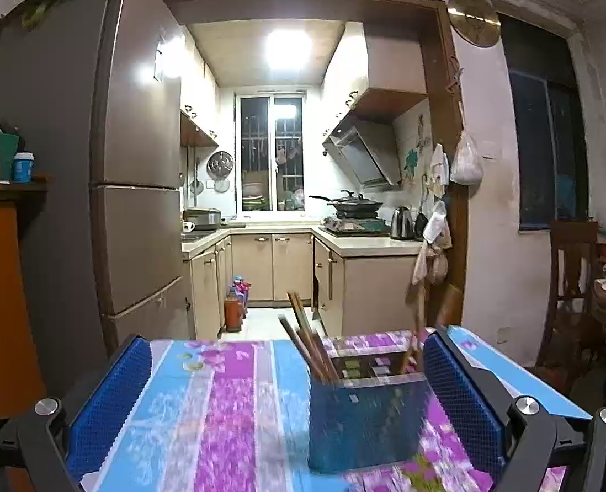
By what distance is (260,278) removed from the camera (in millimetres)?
3247

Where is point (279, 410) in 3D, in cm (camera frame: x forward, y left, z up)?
(48.2, 3.4, -25.4)

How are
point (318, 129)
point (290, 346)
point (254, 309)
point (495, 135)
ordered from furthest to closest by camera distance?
point (318, 129), point (254, 309), point (495, 135), point (290, 346)

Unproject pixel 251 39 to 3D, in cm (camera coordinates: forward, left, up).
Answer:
(229.3, 38.4, 161.8)

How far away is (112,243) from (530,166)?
6.602 ft

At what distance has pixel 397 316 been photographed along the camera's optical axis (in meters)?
1.847

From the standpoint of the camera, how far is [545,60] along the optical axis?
5.110 feet

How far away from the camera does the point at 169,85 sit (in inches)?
42.85

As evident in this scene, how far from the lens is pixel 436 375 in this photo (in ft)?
0.337

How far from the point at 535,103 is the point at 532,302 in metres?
1.174

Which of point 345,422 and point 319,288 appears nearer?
point 345,422

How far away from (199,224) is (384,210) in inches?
64.04

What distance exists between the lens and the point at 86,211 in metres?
0.749

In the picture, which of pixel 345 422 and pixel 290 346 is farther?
pixel 290 346

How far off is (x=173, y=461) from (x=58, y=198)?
2.488 feet

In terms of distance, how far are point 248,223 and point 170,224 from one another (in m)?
2.262

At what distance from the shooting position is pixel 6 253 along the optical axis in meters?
0.618

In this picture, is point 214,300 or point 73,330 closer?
point 73,330

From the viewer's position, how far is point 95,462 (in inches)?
2.55

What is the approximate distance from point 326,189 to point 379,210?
1.171 m

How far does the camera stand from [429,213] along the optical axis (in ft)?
6.211

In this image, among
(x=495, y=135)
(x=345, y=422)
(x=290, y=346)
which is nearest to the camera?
(x=345, y=422)

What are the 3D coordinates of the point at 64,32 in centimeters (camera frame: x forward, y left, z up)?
(68.5, 71.6, 64.5)
